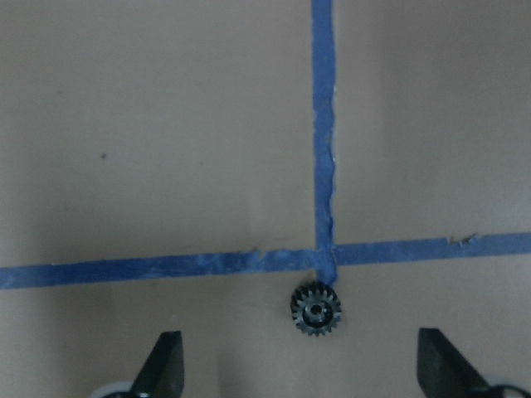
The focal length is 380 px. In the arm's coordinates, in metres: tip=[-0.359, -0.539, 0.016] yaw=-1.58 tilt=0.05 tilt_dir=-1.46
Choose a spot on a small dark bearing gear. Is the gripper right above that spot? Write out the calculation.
Small dark bearing gear: at (316, 306)
Going straight down, the gripper lands at: (295, 327)
Gap right in the image ≈ 0.010 m
Gap up in the image ≈ 0.009 m
Image right, in the arm's axes = (cos(yaw), sin(yaw)) = (cos(-1.58), sin(-1.58)) = (-0.009, -1.000)
Image up, in the arm's axes = (-sin(yaw), cos(yaw)) = (1.000, -0.009)
Move = gap right × image right + gap up × image up = 0.010 × (-0.009, -1.000) + 0.009 × (1.000, -0.009) = (0.009, -0.010) m
Goal = tip + move = (-0.359, -0.539) + (0.009, -0.010) = (-0.350, -0.549) m
Length of the move = √(0.009² + (-0.010)²) = 0.013 m
Lined up (within 0.02 m)? 0.013 < 0.02, so yes
